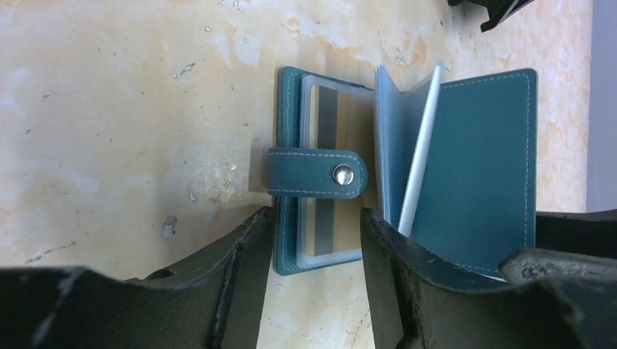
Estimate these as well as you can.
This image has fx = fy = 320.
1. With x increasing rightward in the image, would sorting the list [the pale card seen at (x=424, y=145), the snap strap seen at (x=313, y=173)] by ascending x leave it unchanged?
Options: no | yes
no
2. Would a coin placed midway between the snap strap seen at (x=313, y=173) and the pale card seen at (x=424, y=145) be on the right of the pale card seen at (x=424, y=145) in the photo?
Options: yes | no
no
